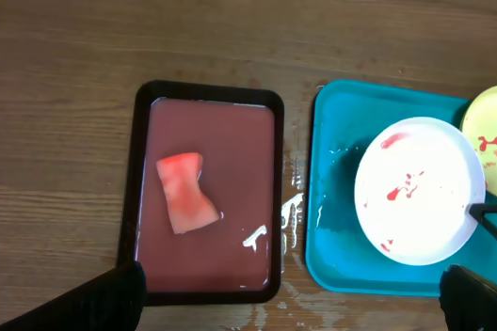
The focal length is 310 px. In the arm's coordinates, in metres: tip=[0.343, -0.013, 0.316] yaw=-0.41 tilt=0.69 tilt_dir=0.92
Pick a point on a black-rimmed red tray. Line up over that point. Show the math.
Black-rimmed red tray: pixel (142, 188)
Where the gripper would land: (245, 244)
Gap right in the image ≈ -0.135 m
Gap up in the image ≈ 0.069 m
Image right, in the arm's axes = (cos(yaw), sin(yaw)) = (cos(-0.41), sin(-0.41)) = (0.917, -0.399)
Image up, in the arm's axes = (-sin(yaw), cos(yaw)) = (0.399, 0.917)
Move = gap right × image right + gap up × image up = -0.135 × (0.917, -0.399) + 0.069 × (0.399, 0.917) = (-0.096, 0.117) m
Goal = tip + move = (0.343, -0.013) + (-0.096, 0.117) = (0.247, 0.104) m
Length of the move = √((-0.096)² + 0.117²) = 0.151 m
Already lined up (within 0.02 m)? 0.151 ≥ 0.02, so no
